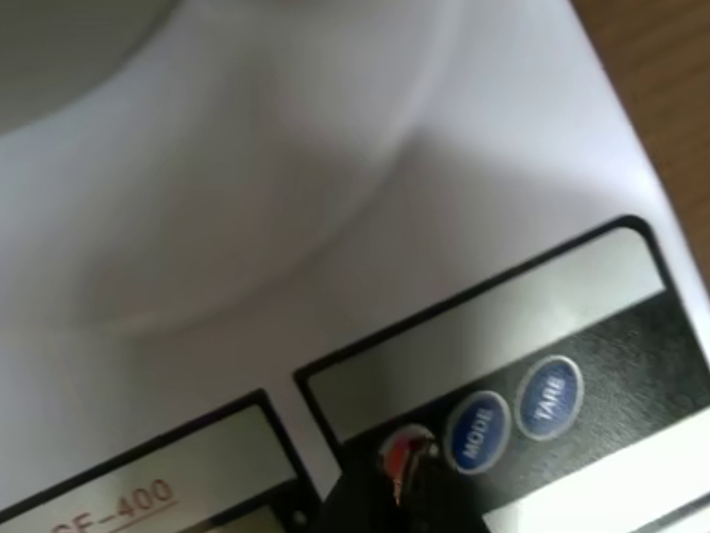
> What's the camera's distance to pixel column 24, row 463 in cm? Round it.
Looks like 11 centimetres.
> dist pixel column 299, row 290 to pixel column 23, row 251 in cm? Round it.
Estimated: 4 centimetres.
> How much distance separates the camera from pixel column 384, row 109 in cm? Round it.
Roughly 10 centimetres.
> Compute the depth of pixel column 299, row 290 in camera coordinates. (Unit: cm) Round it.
About 11 centimetres.
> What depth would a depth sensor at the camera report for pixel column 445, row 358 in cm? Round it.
10 centimetres, roughly.
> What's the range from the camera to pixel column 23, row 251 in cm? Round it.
It's roughly 10 centimetres from the lens.
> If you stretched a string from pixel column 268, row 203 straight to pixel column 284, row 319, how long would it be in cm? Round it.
Straight line: 2 centimetres.
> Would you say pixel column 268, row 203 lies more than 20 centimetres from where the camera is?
No
